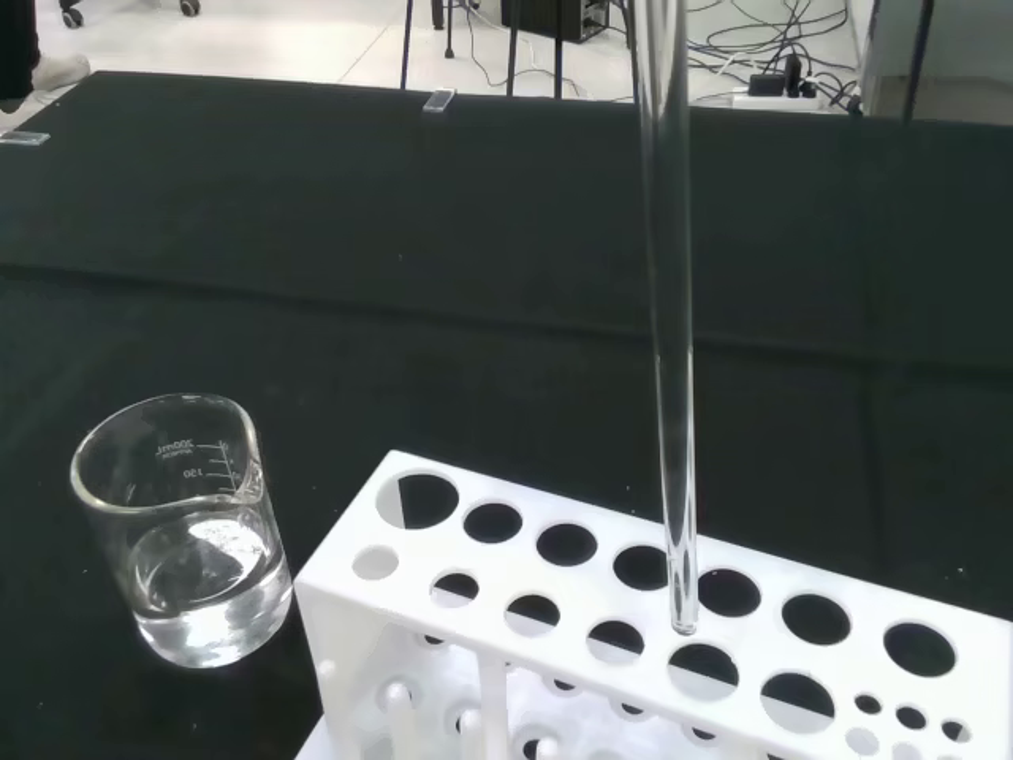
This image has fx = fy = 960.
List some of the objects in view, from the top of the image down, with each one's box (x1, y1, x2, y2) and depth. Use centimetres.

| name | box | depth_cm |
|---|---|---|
| glass beaker | [70, 394, 291, 668] | 42.7 |
| white test tube rack | [296, 451, 1013, 760] | 32.0 |

